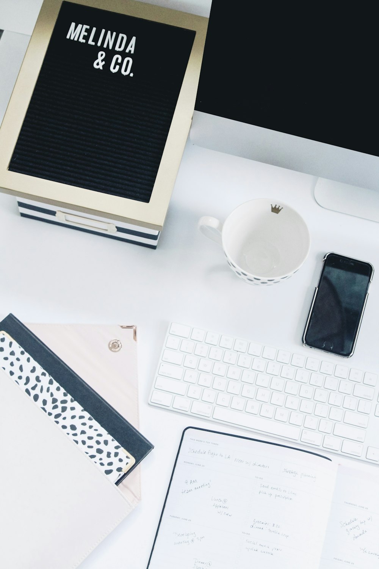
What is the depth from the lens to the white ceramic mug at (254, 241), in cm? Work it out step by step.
Edge pixels: (198, 228), (308, 228)
True size parallel to the image plane ~ 14.0 cm
Apparent size = 308 - 198 = 110 px
Focal length ~ 500 px
Distance from the camera = focal length * true size / apparent size = 500 * 14.0 / 110 = 63.6 cm
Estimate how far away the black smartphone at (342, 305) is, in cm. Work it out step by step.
Edge pixels: (351, 258), (326, 352)
True size parallel to the image plane ~ 13.0 cm
Apparent size = sqrt((351 - 326)**2 + (352 - 258)**2) = 97 px
Distance from the camera = focal length * true size / apparent size = 500 * 13.0 / 97 = 67.0 cm
